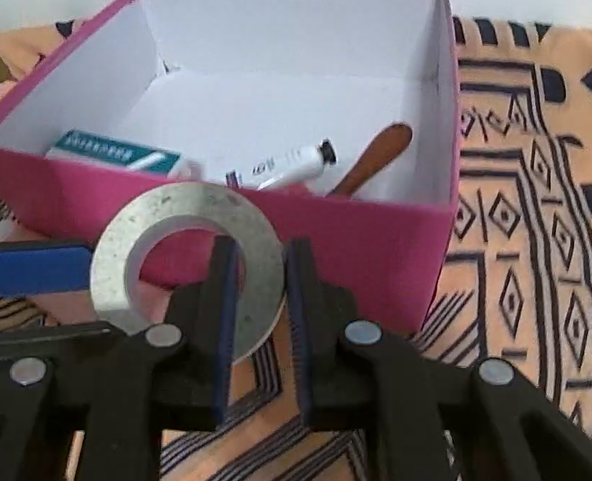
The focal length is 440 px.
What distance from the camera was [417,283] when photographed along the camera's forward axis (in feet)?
0.622

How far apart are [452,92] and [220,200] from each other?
5.39 inches

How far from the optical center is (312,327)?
0.287ft

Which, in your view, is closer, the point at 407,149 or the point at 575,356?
the point at 575,356

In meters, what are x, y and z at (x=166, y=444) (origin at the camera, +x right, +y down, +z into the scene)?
(-0.062, 0.108, 0.203)

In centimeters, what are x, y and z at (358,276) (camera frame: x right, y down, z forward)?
(2.8, 1.6, 19.6)

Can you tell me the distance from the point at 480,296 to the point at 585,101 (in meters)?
0.214

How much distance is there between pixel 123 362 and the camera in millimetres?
73

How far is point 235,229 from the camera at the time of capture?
12.9 cm

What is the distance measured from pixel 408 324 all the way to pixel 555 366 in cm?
8.7

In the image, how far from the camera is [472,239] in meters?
0.264

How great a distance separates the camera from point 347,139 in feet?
1.082

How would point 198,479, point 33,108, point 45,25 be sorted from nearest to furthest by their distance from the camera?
point 198,479 → point 33,108 → point 45,25

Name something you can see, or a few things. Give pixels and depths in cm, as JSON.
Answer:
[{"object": "pink box", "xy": [349, 235], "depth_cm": 17.3}, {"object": "blue-and-white carton", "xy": [117, 153], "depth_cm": 28.2}, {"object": "white tube", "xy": [289, 164], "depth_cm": 29.2}, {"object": "brown wooden spoon", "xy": [378, 156], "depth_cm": 29.9}]

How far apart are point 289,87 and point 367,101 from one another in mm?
76

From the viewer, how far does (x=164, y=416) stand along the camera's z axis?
0.237 ft

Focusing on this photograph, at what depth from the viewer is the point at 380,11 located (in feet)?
1.035

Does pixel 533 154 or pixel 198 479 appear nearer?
pixel 198 479
